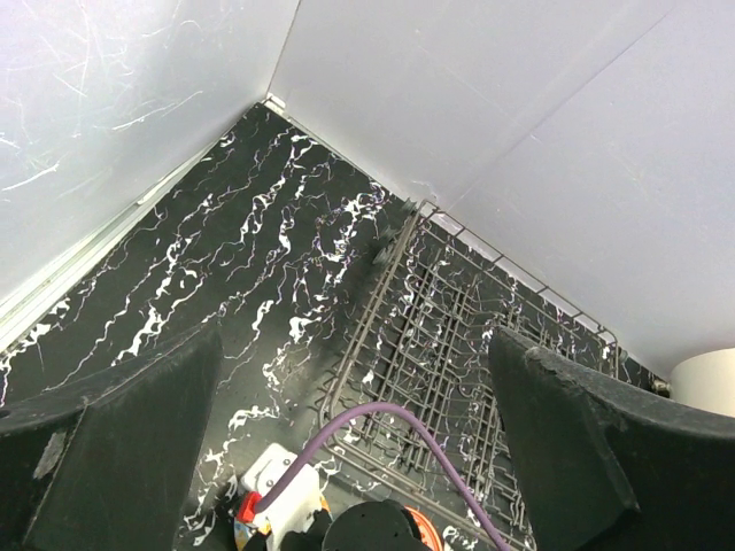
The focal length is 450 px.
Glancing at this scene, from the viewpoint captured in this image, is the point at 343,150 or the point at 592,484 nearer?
the point at 592,484

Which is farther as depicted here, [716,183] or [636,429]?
[716,183]

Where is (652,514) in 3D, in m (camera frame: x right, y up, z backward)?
(0.044, -0.035, -0.066)

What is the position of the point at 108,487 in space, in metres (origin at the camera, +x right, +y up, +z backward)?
(-0.047, -0.039, -0.082)

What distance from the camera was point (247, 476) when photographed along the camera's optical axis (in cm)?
32.7

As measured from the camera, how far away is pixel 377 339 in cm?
68.7

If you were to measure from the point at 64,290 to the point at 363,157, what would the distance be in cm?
53.5

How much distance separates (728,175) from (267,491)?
2.431 ft

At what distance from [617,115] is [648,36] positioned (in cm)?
10.5

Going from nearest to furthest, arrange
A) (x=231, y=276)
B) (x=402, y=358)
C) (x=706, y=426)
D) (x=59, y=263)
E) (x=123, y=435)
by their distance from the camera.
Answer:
(x=706, y=426)
(x=123, y=435)
(x=59, y=263)
(x=231, y=276)
(x=402, y=358)

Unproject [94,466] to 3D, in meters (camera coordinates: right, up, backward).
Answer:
(-0.047, -0.033, -0.078)

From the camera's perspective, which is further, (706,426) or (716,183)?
(716,183)

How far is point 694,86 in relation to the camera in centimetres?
58.4

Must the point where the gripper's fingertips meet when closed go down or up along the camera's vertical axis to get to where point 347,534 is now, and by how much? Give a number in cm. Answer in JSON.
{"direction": "down", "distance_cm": 14.0}

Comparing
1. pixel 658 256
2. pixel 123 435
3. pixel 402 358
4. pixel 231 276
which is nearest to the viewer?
pixel 123 435

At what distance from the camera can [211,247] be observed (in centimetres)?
63.4

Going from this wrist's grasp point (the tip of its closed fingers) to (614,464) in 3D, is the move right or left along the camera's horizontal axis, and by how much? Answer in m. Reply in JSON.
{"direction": "right", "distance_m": 0.045}

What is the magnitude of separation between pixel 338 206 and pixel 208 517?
0.499 meters

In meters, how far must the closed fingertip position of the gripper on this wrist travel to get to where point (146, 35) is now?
0.432

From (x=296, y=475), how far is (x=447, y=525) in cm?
36.0

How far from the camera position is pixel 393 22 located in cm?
66.5

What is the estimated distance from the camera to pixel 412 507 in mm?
590

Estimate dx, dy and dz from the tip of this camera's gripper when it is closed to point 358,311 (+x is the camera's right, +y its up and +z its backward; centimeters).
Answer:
(0.1, -3.2, -54.5)

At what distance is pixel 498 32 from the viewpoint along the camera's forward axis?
2.046 ft

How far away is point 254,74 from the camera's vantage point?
729 mm

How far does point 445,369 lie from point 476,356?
75 mm

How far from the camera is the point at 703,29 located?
1.782ft
